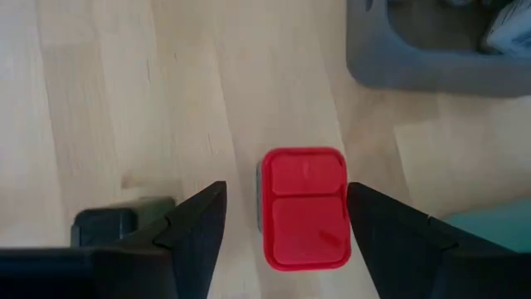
Is a small rightward camera yaw a good way to centre the grey tray at (431, 58)?

yes

A person stands in front of the camera, facing it. Which of their hands, right or left, is nearer to the grey tray at (431, 58)?

left

